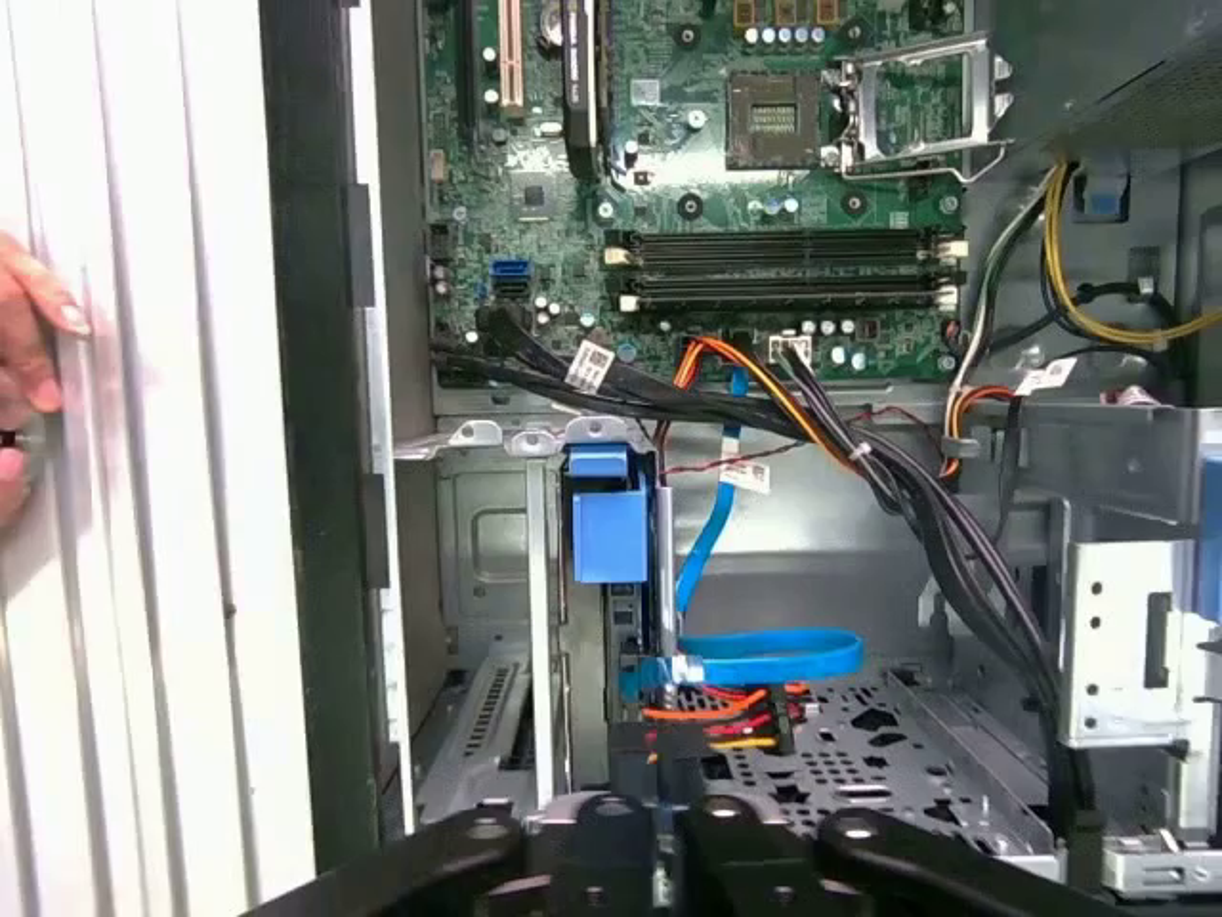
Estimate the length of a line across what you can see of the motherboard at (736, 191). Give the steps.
Physical size: about 24.4 cm
Endpoints: (428, 191), (961, 191)
Size in the image = 961 - 428 = 533 px
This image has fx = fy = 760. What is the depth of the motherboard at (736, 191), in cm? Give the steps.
Distance from the camera = focal length * physical size / size in the image = 760 * 24.4 / 533 = 34.8 cm
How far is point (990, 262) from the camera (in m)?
0.342
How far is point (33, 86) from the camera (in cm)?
36.1
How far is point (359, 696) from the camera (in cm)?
20.6
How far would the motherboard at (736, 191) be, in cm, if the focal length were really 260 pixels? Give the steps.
Distance from the camera = focal length * physical size / size in the image = 260 * 24.4 / 533 = 11.9 cm
